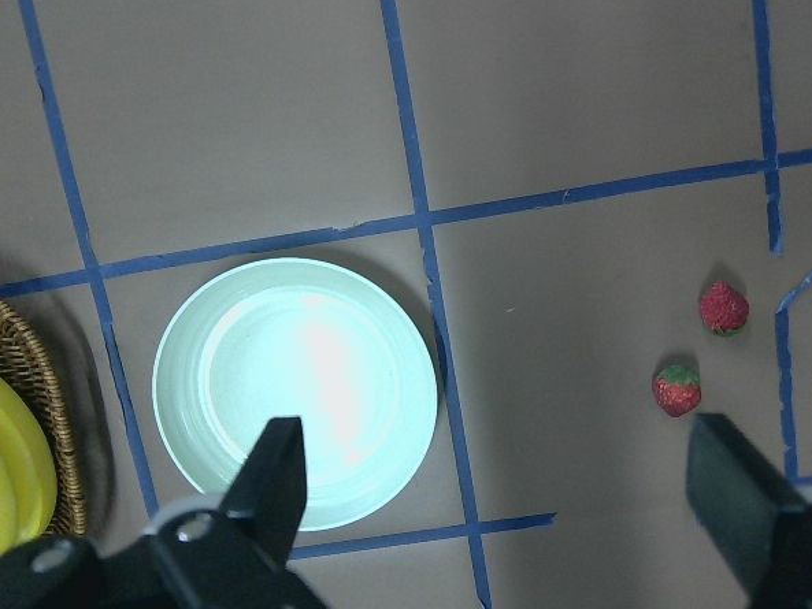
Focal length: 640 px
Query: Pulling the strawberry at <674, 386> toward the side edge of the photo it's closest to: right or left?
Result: Right.
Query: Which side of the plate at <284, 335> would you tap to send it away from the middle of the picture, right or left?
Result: Right.
